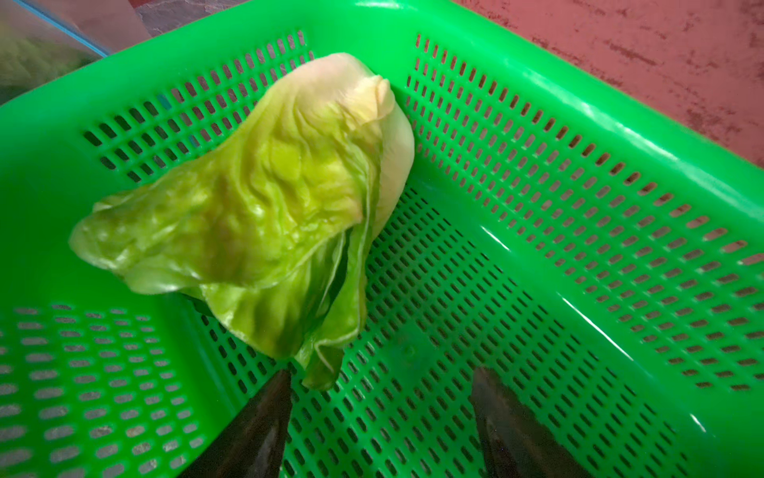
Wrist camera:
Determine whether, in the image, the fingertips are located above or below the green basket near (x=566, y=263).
Below
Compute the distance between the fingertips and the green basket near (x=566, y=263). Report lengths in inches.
About 5.5 inches
